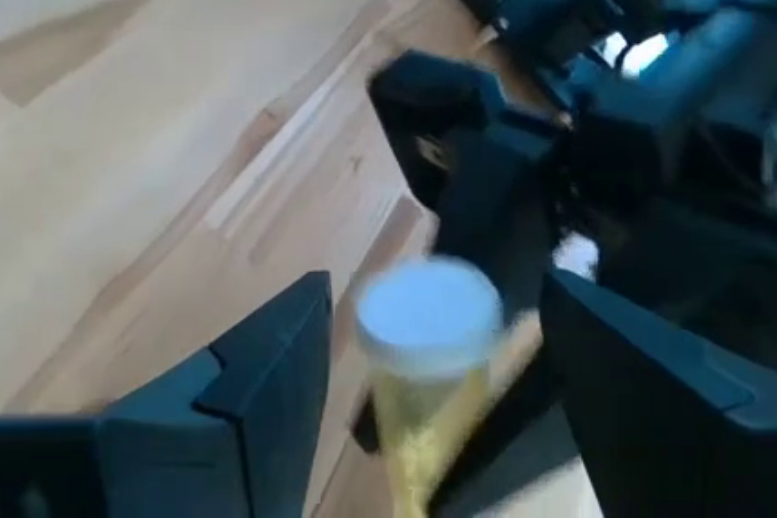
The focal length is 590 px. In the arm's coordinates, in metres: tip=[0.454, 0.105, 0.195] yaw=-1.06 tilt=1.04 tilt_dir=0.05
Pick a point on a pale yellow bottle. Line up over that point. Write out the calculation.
Pale yellow bottle: pixel (428, 319)
Going straight down, the gripper lands at: (447, 292)
Error right in the image ≈ -0.004 m
Error up in the image ≈ -0.006 m
Image right, in the arm's axes = (cos(yaw), sin(yaw)) = (cos(-1.06), sin(-1.06)) = (0.489, -0.872)
Image up, in the arm's axes = (-sin(yaw), cos(yaw)) = (0.872, 0.489)
Move = error right · image right + error up · image up = -0.004 · (0.489, -0.872) + (-0.006) · (0.872, 0.489) = (-0.007, 0.001) m
Goal = tip + move = (0.454, 0.105) + (-0.007, 0.001) = (0.447, 0.106) m
Length of the move = √((-0.007)² + 0.001²) = 0.007 m
Already lined up (within 0.02 m)? 0.007 < 0.02, so yes
